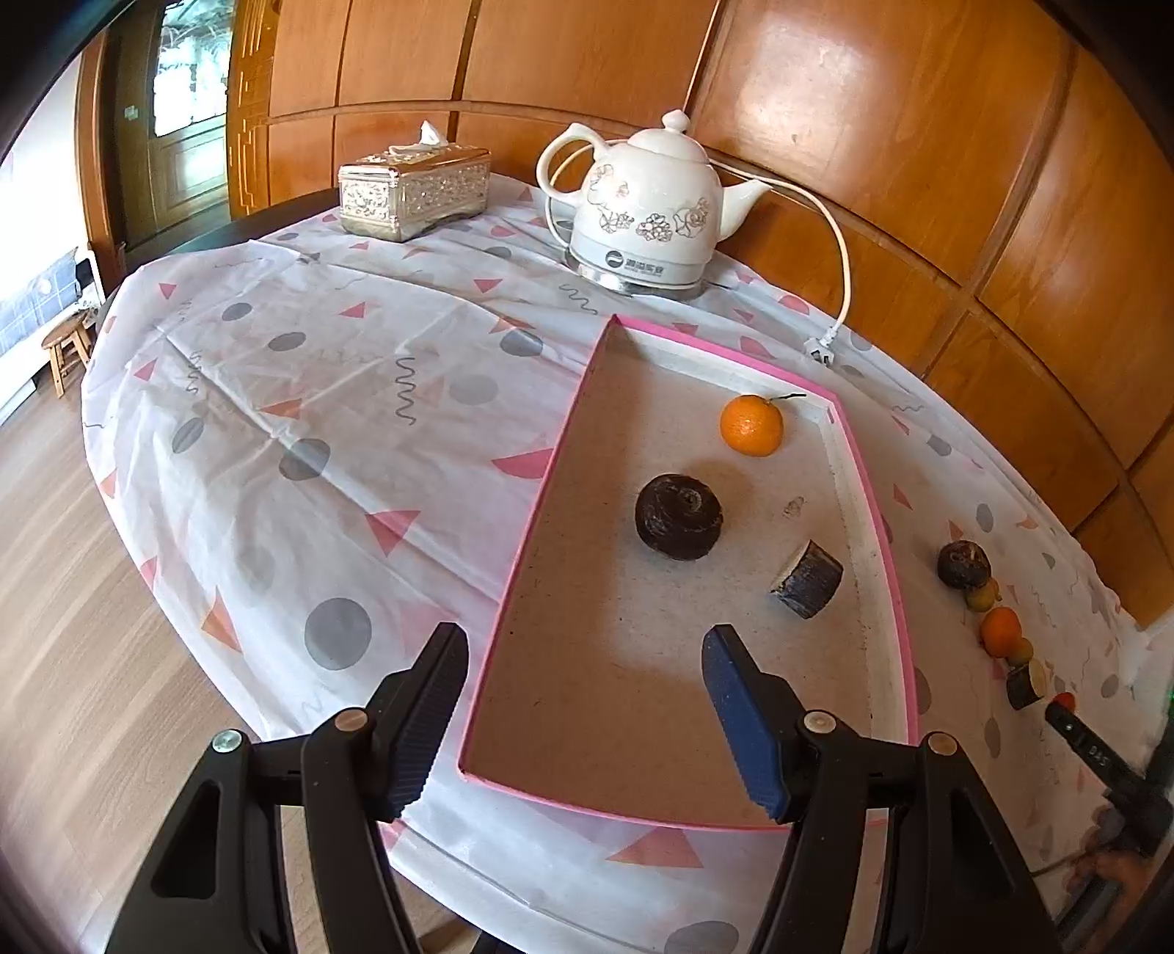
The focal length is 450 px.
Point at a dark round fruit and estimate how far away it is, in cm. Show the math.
Location: (679, 511)
Edges: (638, 496), (718, 536)
Span in pixels = √((718 - 638)² + (536 - 496)²) = 89 px
True span ≈ 4.1 cm
Depth = focal length · true span / span in pixels = 450 · 4.1 / 89 = 20.7 cm
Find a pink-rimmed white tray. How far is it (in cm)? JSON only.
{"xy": [593, 713], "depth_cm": 15.9}
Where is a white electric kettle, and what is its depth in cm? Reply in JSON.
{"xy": [654, 210], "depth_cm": 33.5}
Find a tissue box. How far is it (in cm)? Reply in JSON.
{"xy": [397, 194], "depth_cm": 36.6}
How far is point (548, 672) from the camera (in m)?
0.17
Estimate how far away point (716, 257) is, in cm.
46.0
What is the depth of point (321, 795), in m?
0.05
